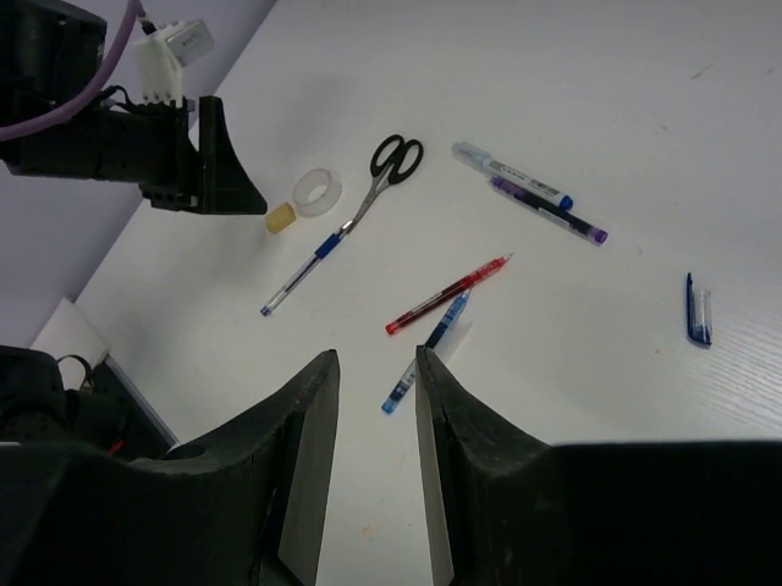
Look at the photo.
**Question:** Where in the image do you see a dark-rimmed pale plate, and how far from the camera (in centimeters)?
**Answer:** The camera can't see the dark-rimmed pale plate from here.

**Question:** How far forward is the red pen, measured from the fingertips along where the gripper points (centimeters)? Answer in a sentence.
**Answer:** Measured along the approach axis, the fingertips are short of the red pen by 17.7 cm.

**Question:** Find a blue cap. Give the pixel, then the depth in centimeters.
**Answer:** (698, 309), 30.7 cm

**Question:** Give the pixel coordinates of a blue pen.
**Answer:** (449, 319)

